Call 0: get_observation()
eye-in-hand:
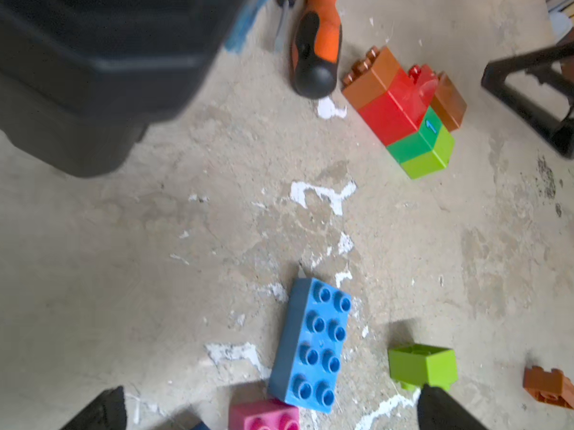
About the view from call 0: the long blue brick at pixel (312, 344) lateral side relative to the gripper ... right
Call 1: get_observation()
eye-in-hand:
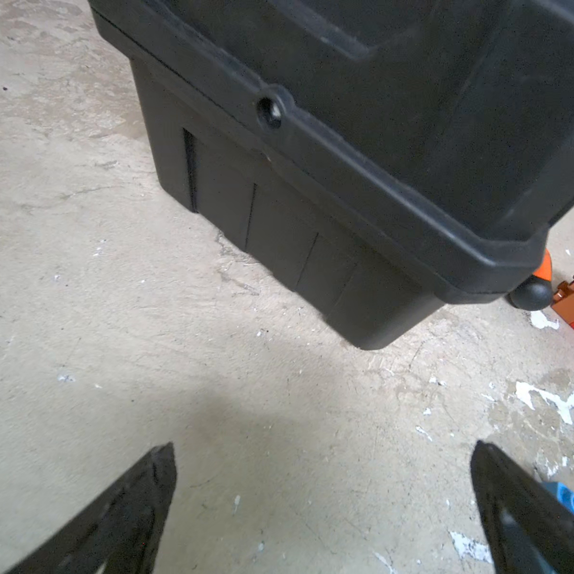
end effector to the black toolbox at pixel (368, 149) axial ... 52 mm
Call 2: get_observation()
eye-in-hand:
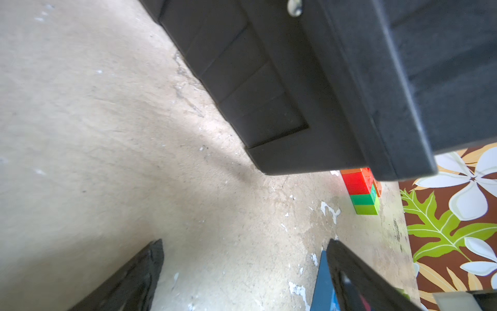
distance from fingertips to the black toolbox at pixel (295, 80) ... 90 mm
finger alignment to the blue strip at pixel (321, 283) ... 79 mm to the right, 110 mm down
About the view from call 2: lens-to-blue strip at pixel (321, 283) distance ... 184 mm
